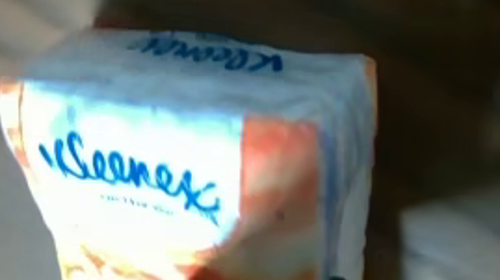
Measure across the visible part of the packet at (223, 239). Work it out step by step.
Actual size ≈ 5.4 cm
Edge pixels: (47, 224), (361, 252)
Apparent size = √((361 − 47)² + (252 − 224)²) = 315 px
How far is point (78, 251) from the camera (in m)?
0.10
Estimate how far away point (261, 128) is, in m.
0.08
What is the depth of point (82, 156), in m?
0.09
